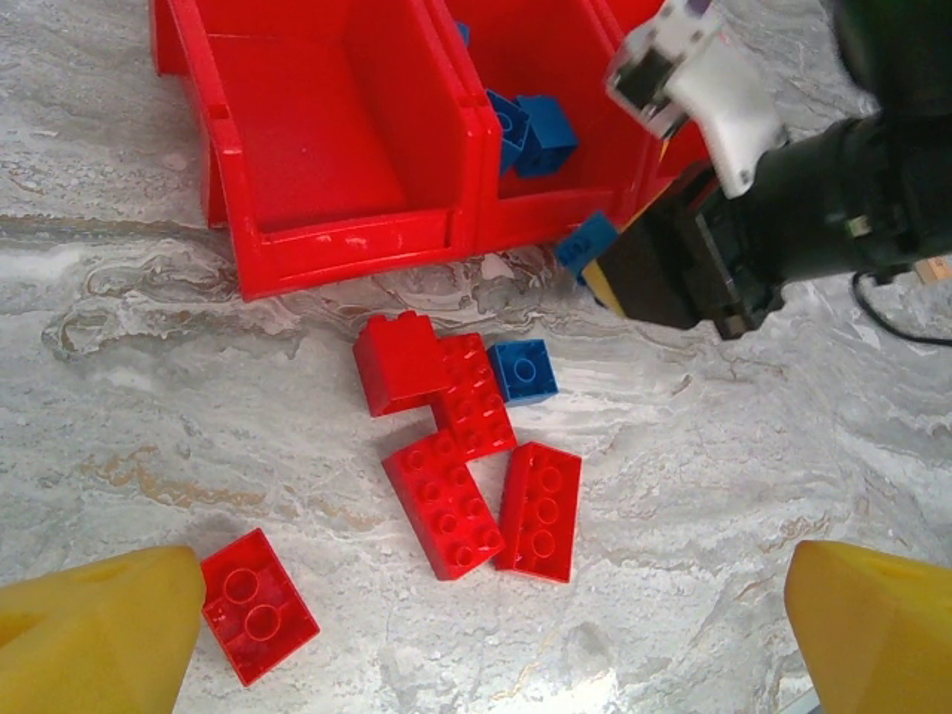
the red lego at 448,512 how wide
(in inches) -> In reality, the red lego at 448,512 is 1.4 inches wide.
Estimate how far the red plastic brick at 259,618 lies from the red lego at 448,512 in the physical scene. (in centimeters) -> The red plastic brick at 259,618 lies at a distance from the red lego at 448,512 of about 9.0 centimeters.
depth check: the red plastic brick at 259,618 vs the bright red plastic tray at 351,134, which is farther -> Out of the red plastic brick at 259,618 and the bright red plastic tray at 351,134, the one further from the camera is the bright red plastic tray.
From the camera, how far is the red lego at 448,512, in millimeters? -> The red lego at 448,512 appears at a camera distance of 271 millimeters.
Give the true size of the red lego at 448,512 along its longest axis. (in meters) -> The true length of the red lego at 448,512, not its pixel size, is 0.061 meters.
